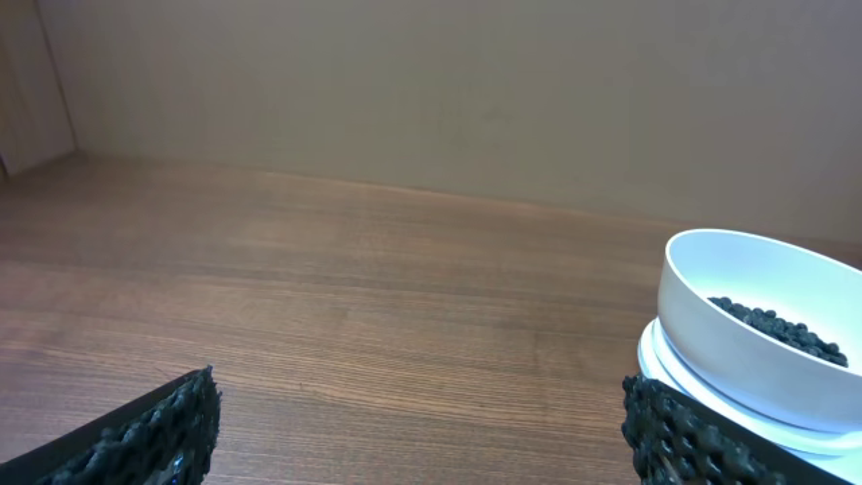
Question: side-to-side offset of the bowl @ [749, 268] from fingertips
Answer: right: 263 millimetres

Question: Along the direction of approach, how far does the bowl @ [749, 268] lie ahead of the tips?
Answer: 244 millimetres

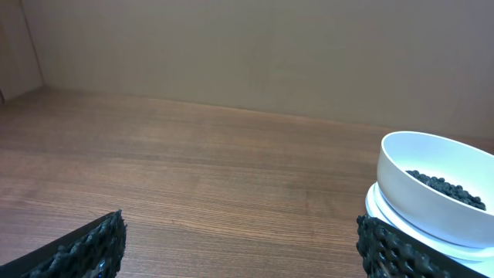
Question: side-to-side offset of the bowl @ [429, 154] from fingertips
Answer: right: 263 millimetres

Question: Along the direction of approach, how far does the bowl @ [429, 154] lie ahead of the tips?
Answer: 244 millimetres

